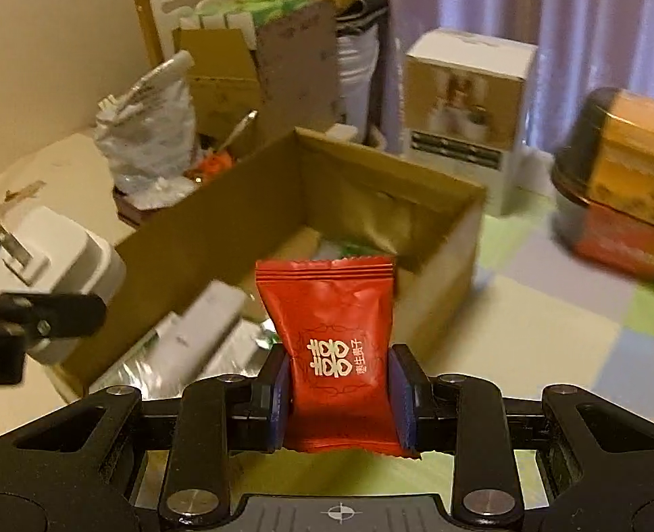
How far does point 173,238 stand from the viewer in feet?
1.378

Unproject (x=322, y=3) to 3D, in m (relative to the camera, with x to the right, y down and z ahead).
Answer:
(-0.015, -0.703, 1.233)

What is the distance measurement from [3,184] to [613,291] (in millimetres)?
1529

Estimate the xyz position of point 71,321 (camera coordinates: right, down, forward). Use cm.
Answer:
(-10.3, 2.3, 18.5)

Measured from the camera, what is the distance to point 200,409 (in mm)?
88

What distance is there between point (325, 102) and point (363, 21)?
285mm

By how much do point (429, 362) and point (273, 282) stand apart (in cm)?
31.4

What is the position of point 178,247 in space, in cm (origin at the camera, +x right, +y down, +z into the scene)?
(-12.9, -1.6, 42.7)

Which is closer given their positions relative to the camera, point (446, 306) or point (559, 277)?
point (446, 306)

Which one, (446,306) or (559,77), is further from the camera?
(559,77)

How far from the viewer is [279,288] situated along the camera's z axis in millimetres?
150

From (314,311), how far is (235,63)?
1080 mm

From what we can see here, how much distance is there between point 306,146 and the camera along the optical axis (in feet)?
1.643

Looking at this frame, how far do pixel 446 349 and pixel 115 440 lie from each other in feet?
1.303

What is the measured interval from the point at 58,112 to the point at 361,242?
1.339 m

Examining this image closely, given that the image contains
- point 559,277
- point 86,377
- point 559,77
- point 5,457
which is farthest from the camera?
point 559,77

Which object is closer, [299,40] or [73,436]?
[73,436]

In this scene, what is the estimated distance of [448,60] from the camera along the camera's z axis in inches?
19.24

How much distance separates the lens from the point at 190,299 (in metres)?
0.466

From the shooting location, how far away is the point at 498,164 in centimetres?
53.0

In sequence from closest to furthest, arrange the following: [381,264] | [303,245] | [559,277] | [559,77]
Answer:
[381,264] → [559,277] → [303,245] → [559,77]

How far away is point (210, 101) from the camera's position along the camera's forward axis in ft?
3.899

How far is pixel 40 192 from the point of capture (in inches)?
48.08
